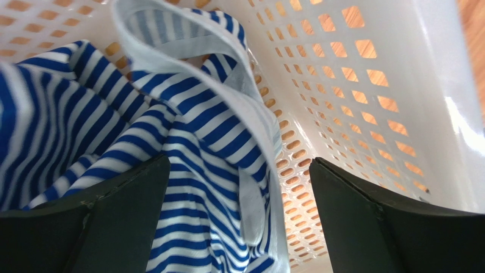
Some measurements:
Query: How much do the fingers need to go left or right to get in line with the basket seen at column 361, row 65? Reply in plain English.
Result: The lateral offset of the basket seen at column 361, row 65 from the gripper fingertips is 4.3cm right.
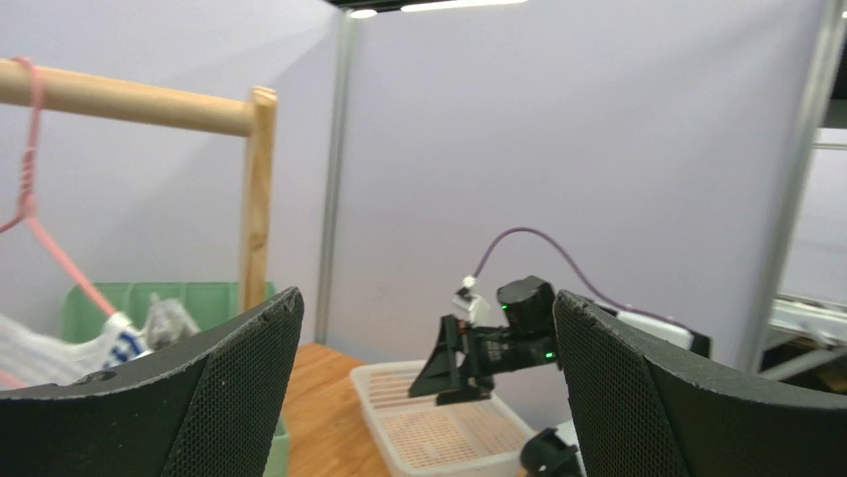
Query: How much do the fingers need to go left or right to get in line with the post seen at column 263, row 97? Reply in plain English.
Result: The lateral offset of the post seen at column 263, row 97 from the gripper fingertips is 13.4cm left.
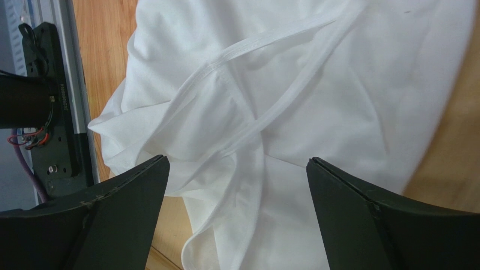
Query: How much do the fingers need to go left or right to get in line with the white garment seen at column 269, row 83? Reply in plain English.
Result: The lateral offset of the white garment seen at column 269, row 83 from the gripper fingertips is 2.2cm right.
